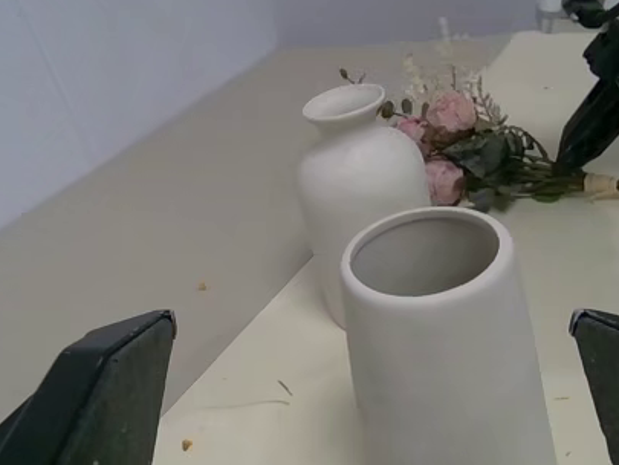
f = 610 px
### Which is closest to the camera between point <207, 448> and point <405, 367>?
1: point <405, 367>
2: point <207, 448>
1

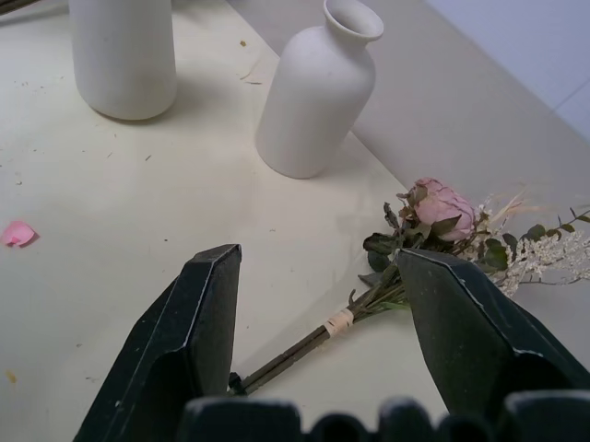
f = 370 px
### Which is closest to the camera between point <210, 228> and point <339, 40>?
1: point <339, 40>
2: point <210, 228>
1

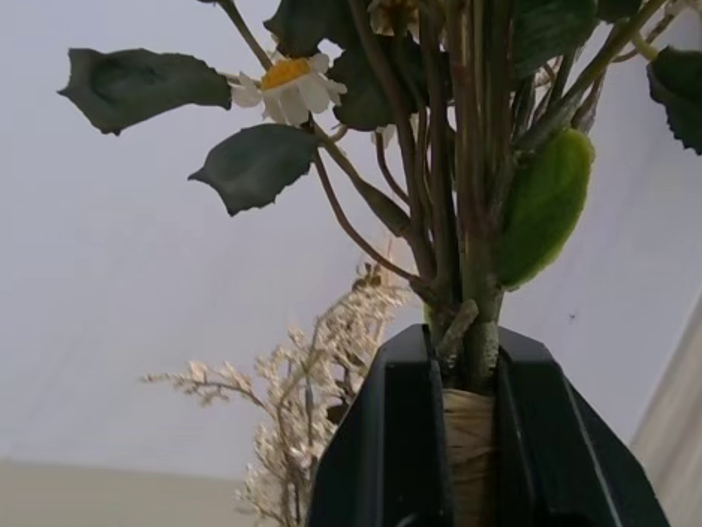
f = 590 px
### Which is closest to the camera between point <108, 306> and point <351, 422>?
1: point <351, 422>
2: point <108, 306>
1

